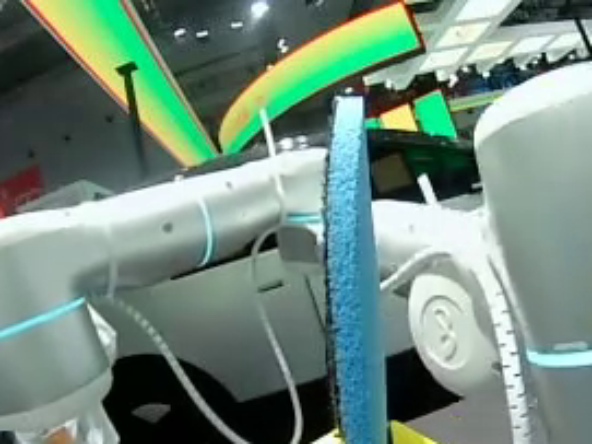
Does the surface at (278, 396) sit beyond the 1.4 m mark from the camera? Write 1 for yes and 0 for no.
1

What's the depth to the surface at (271, 309) (m)? Roughly is fine.
2.6 m

Work out which of the surface at (269, 390) and the surface at (230, 40) is closer to the camera.
The surface at (269, 390)

What's the distance from my viewpoint to the surface at (455, 55) (m)? Roughly is fine.
7.2 m

